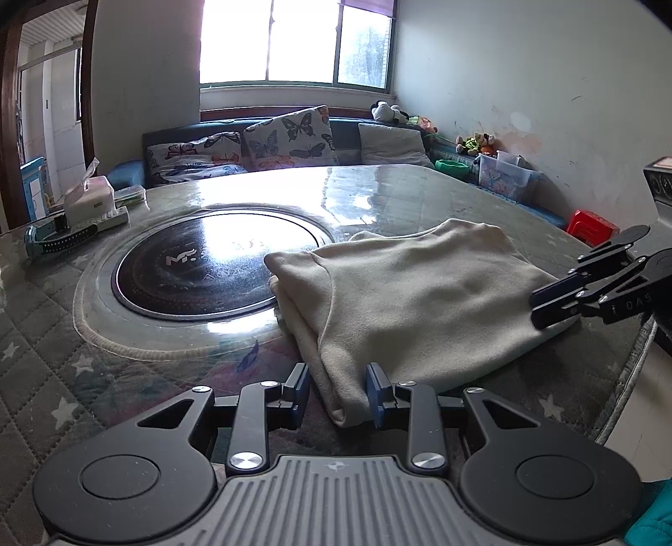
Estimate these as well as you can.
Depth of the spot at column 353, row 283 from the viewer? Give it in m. Estimated at 0.232 metres.
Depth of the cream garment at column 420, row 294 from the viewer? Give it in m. The depth is 0.233 metres.
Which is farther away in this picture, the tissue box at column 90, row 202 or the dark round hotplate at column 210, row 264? The tissue box is further.
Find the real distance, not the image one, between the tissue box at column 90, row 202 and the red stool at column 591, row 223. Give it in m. Close to 2.077 metres.
